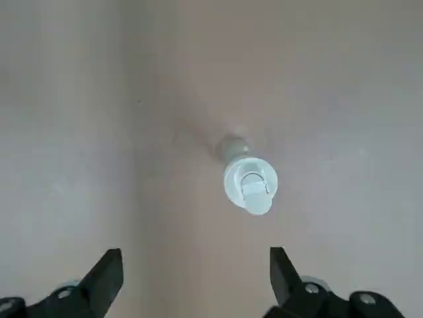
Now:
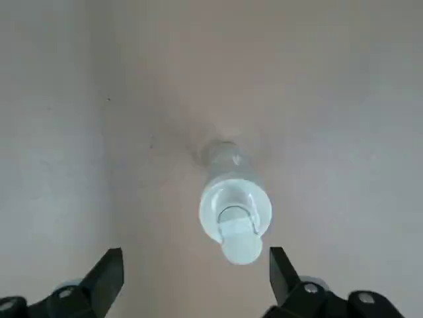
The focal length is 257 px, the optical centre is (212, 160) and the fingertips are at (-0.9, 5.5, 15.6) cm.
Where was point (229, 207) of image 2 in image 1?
[248, 174]
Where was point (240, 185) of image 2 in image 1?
[254, 162]
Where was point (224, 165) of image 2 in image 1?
[238, 153]
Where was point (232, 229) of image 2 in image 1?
[251, 189]
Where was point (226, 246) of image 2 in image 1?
[247, 201]
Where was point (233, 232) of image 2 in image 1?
[252, 191]
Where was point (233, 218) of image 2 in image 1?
[251, 182]
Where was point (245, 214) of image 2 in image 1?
[260, 179]
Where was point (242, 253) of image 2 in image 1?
[258, 206]
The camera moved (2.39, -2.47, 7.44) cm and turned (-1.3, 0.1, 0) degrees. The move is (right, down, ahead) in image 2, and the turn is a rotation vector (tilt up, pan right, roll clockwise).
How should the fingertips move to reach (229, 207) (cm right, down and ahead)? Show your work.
In image 1: (248, 174)
Lens distortion: small
Corrected for the turn = (248, 174) rotated by (1.3, -0.1, 0) degrees = (248, 168)
Shift in y = 168 - 207 = -39 px
Pixels from centre = 168 - 160 = 8 px
Depth = (focal length * move down - pixels from centre * move ahead) / shift = (257 * (-2.47) - 8 * 7.44) / (-39) = (-634.79 - 59.52) / (-39) = -694.31 / (-39) = 17.8 cm
Right of the camera = (x - centre x) * depth / focal length = (229 - 212) * 17.8 / 257 = 1.2 cm
Down from the camera = (y - centre y) * depth / focal length = (207 - 160) * 17.8 / 257 = 3.3 cm
Offset = (right, down, depth) - fingertips = (1.2, 3.3, 17.8) - (-0.9, 5.5, 15.6) = (2.1, -2.2, 2.2) cm
Between the fingers? no
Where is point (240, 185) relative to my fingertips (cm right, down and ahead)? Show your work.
In image 1: (254, 162)
Lens distortion: small
Corrected for the turn = (254, 162) rotated by (1.3, -0.1, 0) degrees = (254, 156)
Shift in y = 156 - 185 = -29 px
Pixels from centre = 156 - 160 = -4 px
Depth = (focal length * move down - pixels from centre * move ahead) / shift = (257 * (-2.47) - (-4) * 7.44) / (-29) = (-634.79 - (-29.76)) / (-29) = -605.03 / (-29) = 20.9 cm
Right of the camera = (x - centre x) * depth / focal length = (240 - 212) * 20.9 / 257 = 2.3 cm
Down from the camera = (y - centre y) * depth / focal length = (185 - 160) * 20.9 / 257 = 2.0 cm
Offset = (right, down, depth) - fingertips = (2.3, 2.0, 20.9) - (-0.9, 5.5, 15.6) = (3.2, -3.5, 5.3) cm
Between the fingers? no
